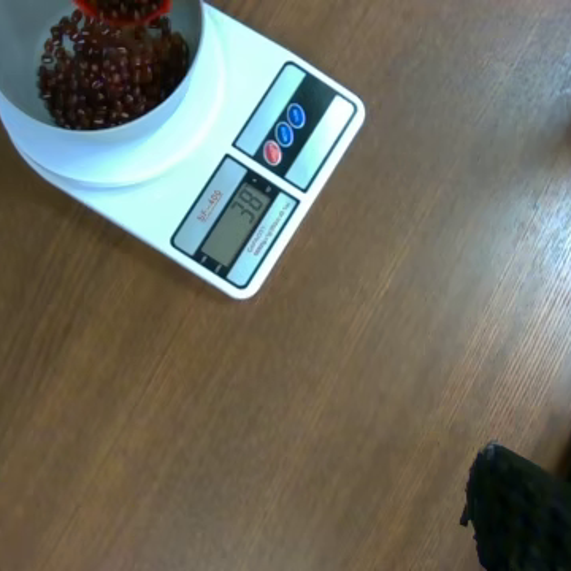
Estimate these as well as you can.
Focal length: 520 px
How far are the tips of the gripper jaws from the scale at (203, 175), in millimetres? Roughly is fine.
Something like 251 millimeters.
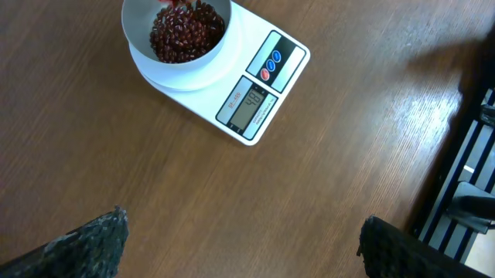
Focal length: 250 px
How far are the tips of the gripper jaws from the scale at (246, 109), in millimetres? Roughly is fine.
Something like 239 millimeters.
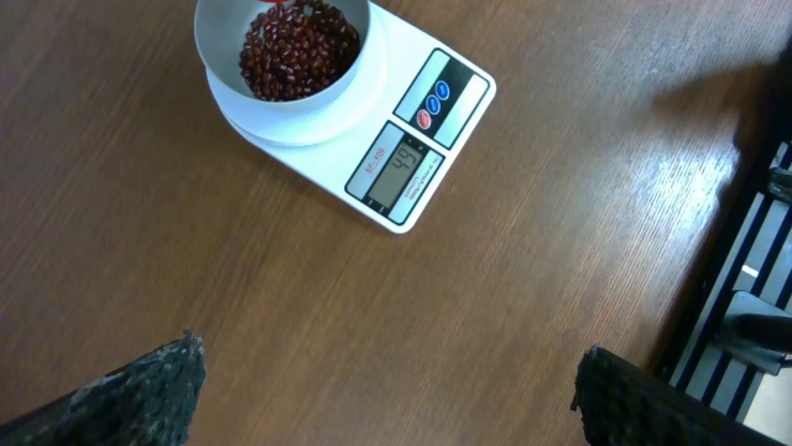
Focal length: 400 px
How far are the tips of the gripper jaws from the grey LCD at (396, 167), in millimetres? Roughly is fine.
Something like 242 millimeters.
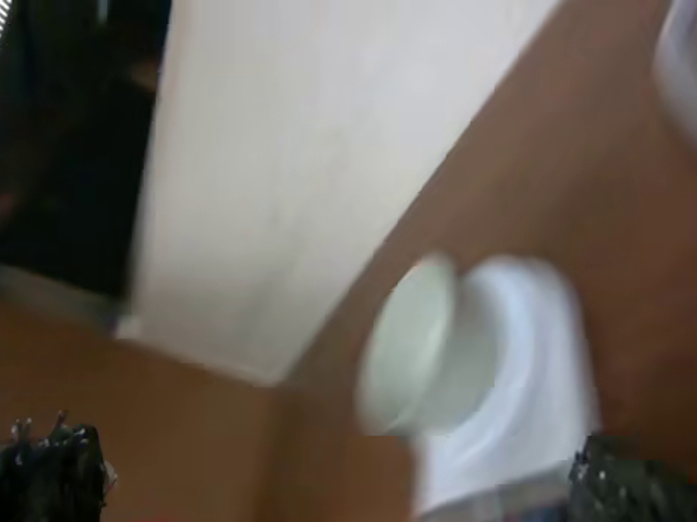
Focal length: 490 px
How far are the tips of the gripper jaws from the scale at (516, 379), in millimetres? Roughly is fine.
Something like 216 millimeters.
